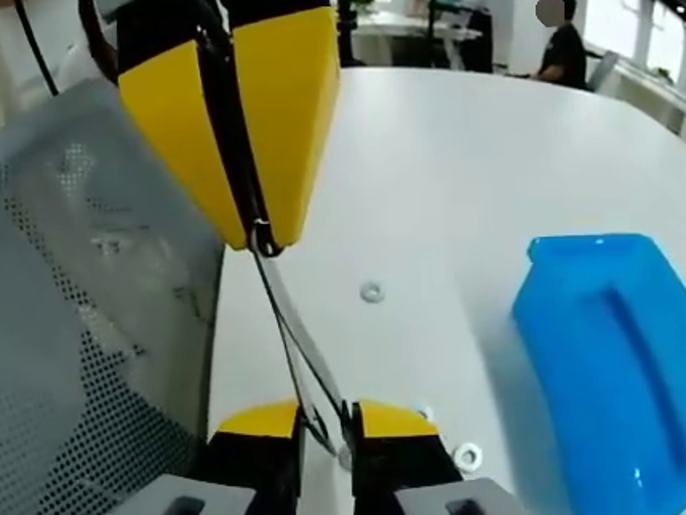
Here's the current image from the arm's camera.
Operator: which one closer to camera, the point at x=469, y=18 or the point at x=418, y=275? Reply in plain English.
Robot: Comparing how far the point at x=469, y=18 and the point at x=418, y=275 are from the camera, the nearer is the point at x=418, y=275.
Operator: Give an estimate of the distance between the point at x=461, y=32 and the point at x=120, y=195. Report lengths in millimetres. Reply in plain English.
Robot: As the crow flies, the point at x=461, y=32 to the point at x=120, y=195 is 2258 mm.
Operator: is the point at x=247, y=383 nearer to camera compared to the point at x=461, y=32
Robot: yes
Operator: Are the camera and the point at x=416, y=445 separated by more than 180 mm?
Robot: no
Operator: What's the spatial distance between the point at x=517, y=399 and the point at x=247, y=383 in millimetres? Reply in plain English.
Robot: As the crow flies, the point at x=517, y=399 to the point at x=247, y=383 is 146 mm.
